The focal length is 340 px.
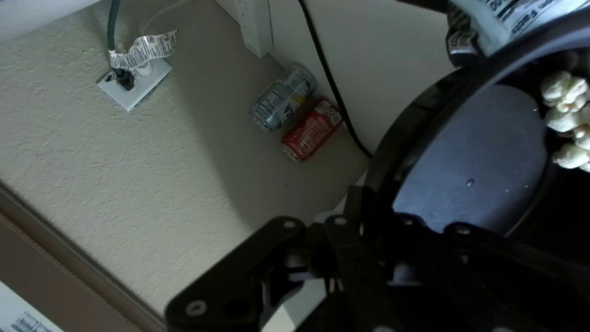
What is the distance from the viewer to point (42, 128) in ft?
1.813

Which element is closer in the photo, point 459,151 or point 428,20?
point 459,151

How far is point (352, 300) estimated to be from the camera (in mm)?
79

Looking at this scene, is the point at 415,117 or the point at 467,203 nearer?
the point at 415,117

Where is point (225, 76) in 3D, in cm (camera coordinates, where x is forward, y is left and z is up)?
(62.3, 13.4, 16.8)

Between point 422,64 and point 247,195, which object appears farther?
point 247,195

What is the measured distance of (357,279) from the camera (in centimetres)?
8.8

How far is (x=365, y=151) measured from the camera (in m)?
0.649

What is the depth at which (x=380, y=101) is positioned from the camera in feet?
1.600

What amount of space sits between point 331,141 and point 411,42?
30.6 centimetres

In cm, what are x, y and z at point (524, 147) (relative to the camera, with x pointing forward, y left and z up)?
(17.7, -11.9, 1.0)

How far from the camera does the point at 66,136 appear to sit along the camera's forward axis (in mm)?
558

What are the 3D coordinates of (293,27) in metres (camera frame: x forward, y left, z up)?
(0.513, 0.007, 0.212)

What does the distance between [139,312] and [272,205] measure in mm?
278

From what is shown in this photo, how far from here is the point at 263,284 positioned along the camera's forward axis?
101 millimetres

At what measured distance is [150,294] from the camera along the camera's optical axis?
22.13 inches

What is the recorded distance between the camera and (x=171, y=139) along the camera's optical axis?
0.590 metres

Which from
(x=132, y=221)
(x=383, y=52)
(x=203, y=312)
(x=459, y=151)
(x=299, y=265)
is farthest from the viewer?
(x=132, y=221)

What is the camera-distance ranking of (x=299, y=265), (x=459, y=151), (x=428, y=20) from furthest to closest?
1. (x=428, y=20)
2. (x=459, y=151)
3. (x=299, y=265)

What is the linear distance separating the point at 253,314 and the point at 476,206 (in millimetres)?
152

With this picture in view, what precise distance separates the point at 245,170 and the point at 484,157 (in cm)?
47.6

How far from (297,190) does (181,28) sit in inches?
14.36

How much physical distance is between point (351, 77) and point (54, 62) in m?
0.496
